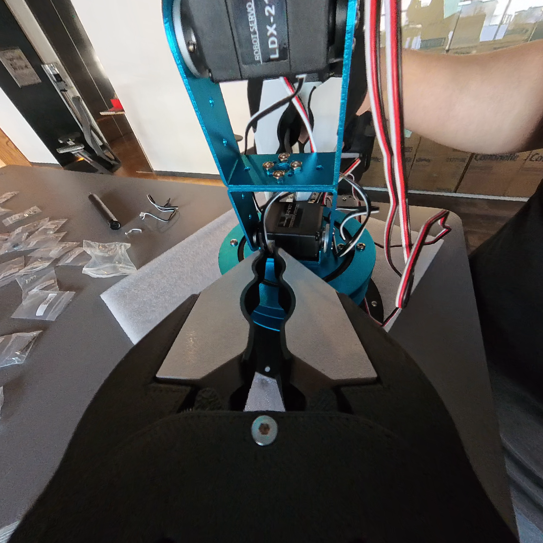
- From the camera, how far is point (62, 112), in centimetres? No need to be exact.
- About 397 cm from the camera.
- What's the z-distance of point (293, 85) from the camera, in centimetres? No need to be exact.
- Estimated at 17 cm.
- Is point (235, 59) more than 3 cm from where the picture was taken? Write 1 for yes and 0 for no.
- 1
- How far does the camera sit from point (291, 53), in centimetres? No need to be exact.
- I'd say 7 cm.
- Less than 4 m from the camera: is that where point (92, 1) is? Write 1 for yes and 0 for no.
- 1
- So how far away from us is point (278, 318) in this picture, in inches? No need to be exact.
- Maybe 6 in.
